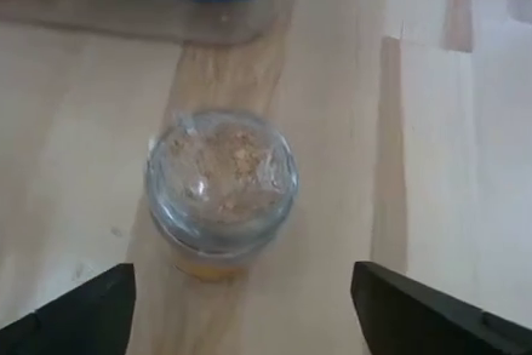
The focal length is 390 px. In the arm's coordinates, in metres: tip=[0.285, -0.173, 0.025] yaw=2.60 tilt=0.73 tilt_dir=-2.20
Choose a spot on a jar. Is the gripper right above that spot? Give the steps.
Jar: at (221, 182)
Spot straight below the gripper: (235, 301)
Error right in the picture ≈ -0.010 m
Error up in the picture ≈ 0.020 m
Picture right, in the arm's axes = (cos(yaw), sin(yaw)) = (cos(2.60), sin(2.60)) = (-0.857, 0.516)
Picture up, in the arm's axes = (-sin(yaw), cos(yaw)) = (-0.516, -0.857)
Move = error right × picture right + error up × picture up = -0.010 × (-0.857, 0.516) + 0.020 × (-0.516, -0.857) = (-0.002, -0.022) m
Goal = tip + move = (0.285, -0.173) + (-0.002, -0.022) = (0.283, -0.195) m
Length of the move = √((-0.002)² + (-0.022)²) = 0.022 m
Lined up (within 0.02 m)? 0.022 ≥ 0.02, so no
